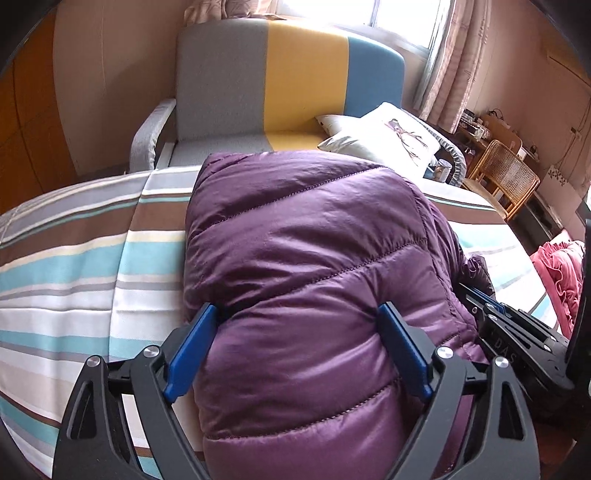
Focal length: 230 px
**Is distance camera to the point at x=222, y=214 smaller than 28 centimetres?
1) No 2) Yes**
2

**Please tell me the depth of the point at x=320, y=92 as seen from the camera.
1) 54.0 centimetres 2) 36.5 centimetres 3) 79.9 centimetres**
3

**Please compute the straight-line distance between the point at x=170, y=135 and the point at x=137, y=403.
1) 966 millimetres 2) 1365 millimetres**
1

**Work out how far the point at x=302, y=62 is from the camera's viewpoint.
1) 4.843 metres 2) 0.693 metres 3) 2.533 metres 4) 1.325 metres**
2

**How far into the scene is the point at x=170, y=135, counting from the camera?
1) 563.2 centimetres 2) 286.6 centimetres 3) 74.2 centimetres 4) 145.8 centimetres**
3

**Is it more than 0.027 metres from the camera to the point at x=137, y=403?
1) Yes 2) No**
1

